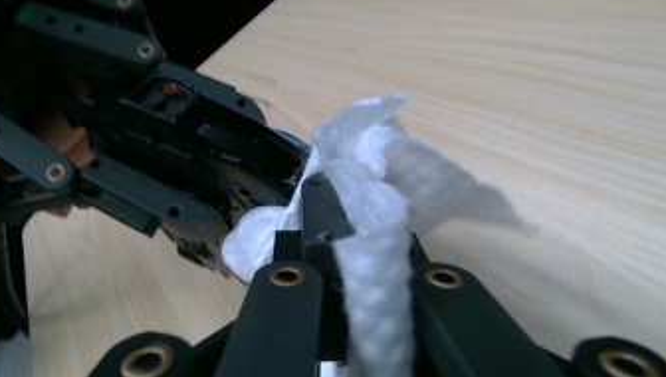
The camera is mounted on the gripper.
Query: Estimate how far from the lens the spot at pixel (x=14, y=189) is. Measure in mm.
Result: Somewhere near 118 millimeters.
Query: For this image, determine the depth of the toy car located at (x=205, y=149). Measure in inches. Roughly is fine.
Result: The toy car located at (x=205, y=149) sits about 5 inches away.
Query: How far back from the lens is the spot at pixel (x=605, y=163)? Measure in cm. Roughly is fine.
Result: Looks like 20 centimeters.
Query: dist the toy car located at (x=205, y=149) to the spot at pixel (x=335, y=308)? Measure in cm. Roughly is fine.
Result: Somewhere around 8 centimeters.
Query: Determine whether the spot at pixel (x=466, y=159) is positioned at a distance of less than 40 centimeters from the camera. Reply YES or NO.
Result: YES
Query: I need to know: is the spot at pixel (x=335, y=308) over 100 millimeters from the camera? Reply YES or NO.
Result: NO
